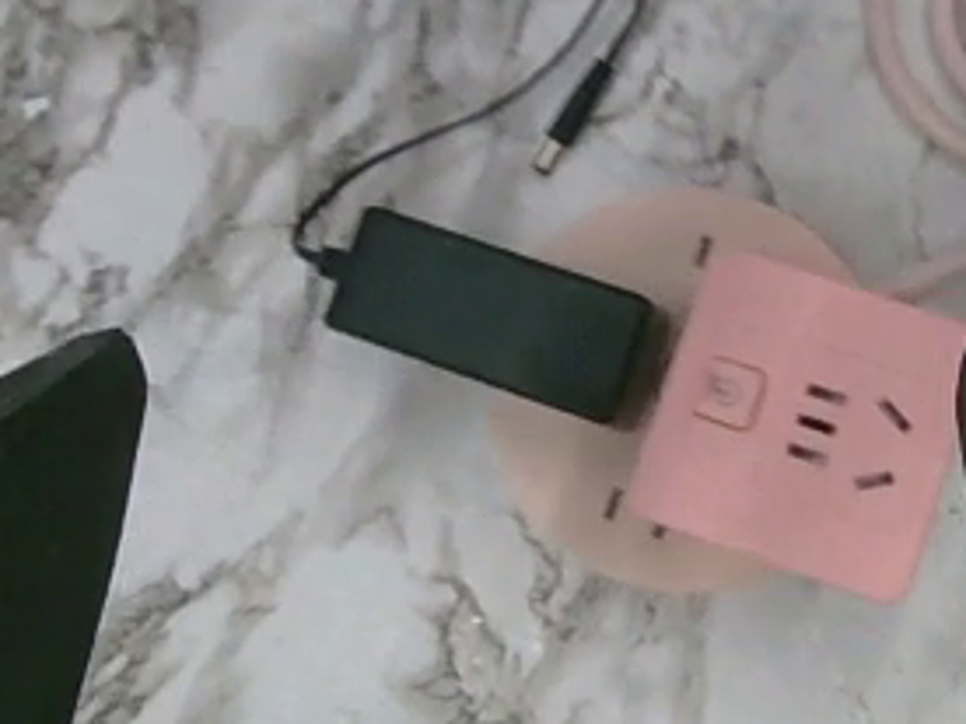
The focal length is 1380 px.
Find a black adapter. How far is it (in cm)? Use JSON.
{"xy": [540, 334], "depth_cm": 30.3}
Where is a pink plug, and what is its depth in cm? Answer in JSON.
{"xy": [796, 449], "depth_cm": 27.9}
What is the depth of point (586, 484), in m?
0.341
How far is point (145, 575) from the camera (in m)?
0.377
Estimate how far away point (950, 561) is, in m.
0.355
